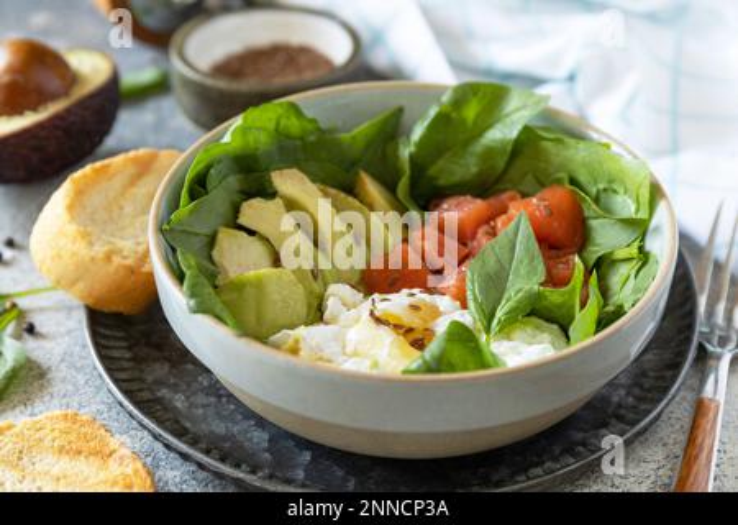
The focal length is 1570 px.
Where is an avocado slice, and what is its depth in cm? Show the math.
Location: (277, 238)
Opposite edges: (251, 199), (318, 315)
Apparent size = sqrt((318 - 251)^2 + (315 - 199)^2) = 134 px
Real size ≈ 5.0 cm
Depth = focal length * real size / apparent size = 1570 * 5.0 / 134 = 58.6 cm
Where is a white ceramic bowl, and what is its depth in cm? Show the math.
Location: (405, 397)
Opposite edges: (164, 304), (627, 363)
Apparent size = sqrt((627 - 164)^2 + (363 - 304)^2) = 467 px
Real size ≈ 15.3 cm
Depth = focal length * real size / apparent size = 1570 * 15.3 / 467 = 51.4 cm
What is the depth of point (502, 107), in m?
0.63
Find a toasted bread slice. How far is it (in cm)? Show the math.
Location: (102, 232)
Opposite edges: (81, 299), (128, 153)
Apparent size = sqrt((128 - 81)^2 + (299 - 153)^2) = 153 px
Real size ≈ 6.0 cm
Depth = focal length * real size / apparent size = 1570 * 6.0 / 153 = 61.6 cm
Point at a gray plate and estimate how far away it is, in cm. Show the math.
Location: (323, 468)
Opposite edges: (122, 404), (658, 414)
Apparent size = sqrt((658 - 122)^2 + (414 - 404)^2) = 536 px
Real size ≈ 19.1 cm
Depth = focal length * real size / apparent size = 1570 * 19.1 / 536 = 55.9 cm
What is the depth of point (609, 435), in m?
0.55
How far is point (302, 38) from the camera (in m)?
0.79
